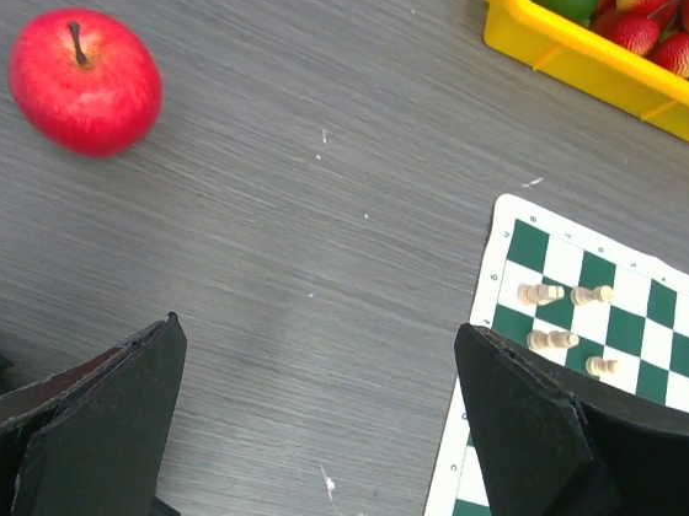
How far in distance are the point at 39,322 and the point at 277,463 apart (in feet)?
0.554

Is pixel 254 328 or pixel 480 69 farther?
pixel 480 69

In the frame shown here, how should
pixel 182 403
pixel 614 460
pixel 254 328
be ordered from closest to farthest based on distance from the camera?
pixel 614 460
pixel 182 403
pixel 254 328

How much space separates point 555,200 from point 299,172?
0.739 feet

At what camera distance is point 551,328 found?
0.393 m

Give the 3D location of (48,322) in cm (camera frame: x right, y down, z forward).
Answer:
(-17.5, 3.8, 27.9)

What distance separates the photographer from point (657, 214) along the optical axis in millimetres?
457

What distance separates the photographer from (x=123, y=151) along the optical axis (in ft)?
1.019

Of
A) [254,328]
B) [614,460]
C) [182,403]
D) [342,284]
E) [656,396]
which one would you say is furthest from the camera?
[656,396]

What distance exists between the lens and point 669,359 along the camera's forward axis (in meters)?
0.428

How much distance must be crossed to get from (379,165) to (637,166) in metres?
0.265

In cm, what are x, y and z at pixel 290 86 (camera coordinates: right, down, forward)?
(-3.9, -12.6, 35.8)

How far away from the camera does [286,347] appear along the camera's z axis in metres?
0.322

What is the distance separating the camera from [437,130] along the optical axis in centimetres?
39.3

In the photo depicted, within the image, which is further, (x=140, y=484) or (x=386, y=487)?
(x=386, y=487)

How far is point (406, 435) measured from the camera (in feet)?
1.110

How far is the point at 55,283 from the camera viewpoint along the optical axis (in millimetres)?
284

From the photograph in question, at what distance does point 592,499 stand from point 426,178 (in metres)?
0.324

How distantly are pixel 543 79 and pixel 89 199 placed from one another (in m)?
0.387

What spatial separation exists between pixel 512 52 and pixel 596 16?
0.090m

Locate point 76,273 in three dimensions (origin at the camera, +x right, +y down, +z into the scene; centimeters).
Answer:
(-16.3, 0.9, 28.8)

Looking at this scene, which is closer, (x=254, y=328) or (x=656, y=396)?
(x=254, y=328)

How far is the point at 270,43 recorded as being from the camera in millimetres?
359
